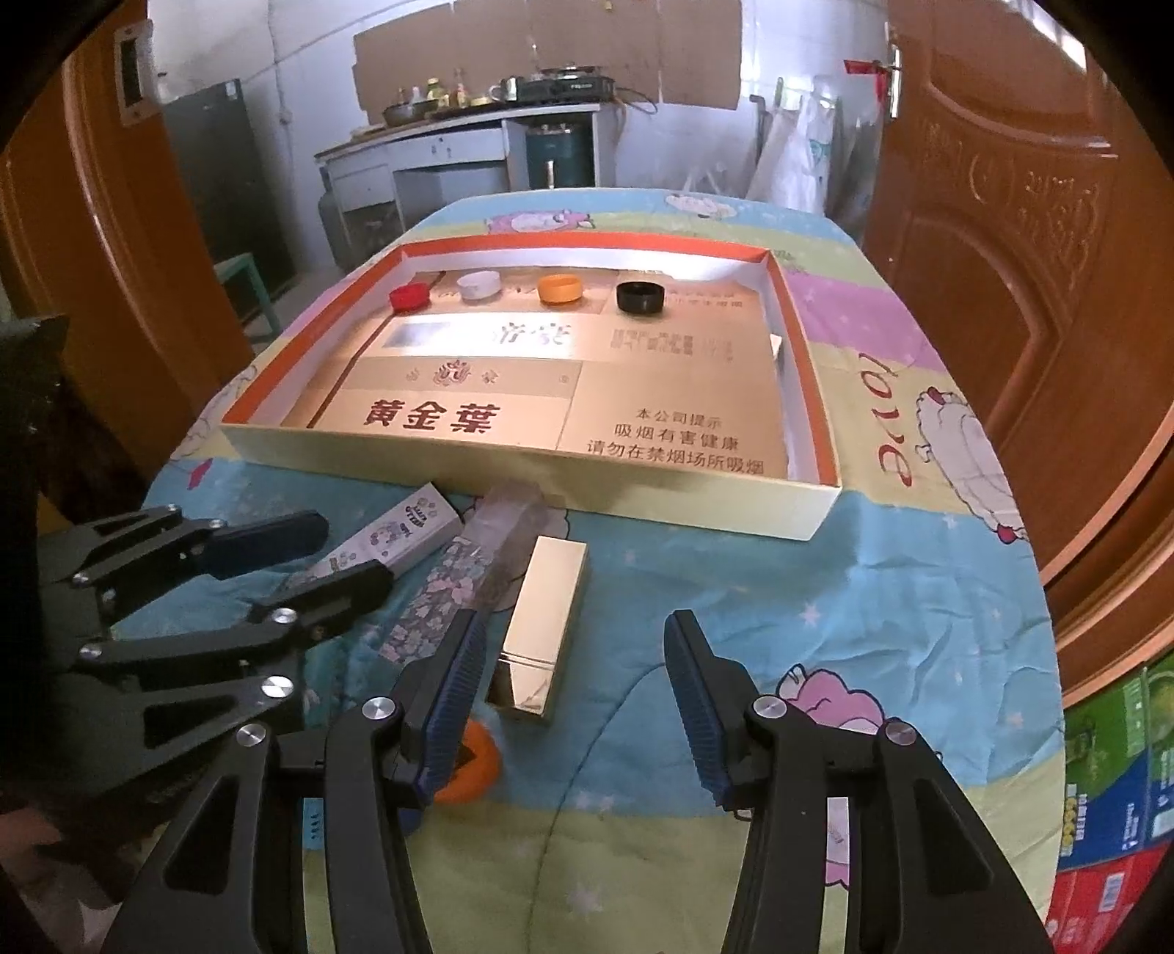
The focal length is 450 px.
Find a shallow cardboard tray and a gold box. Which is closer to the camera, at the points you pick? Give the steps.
Shallow cardboard tray: pixel (529, 481), depth ≈ 17.0 cm
Gold box: pixel (544, 617), depth ≈ 13.6 cm
Depths: 13.6 < 17.0
Closer: gold box
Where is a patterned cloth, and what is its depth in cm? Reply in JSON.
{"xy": [844, 588], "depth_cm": 14.9}
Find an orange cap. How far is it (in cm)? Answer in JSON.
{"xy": [470, 760], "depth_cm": 11.3}
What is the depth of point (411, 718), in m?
0.072
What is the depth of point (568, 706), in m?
0.134
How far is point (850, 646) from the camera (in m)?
0.136
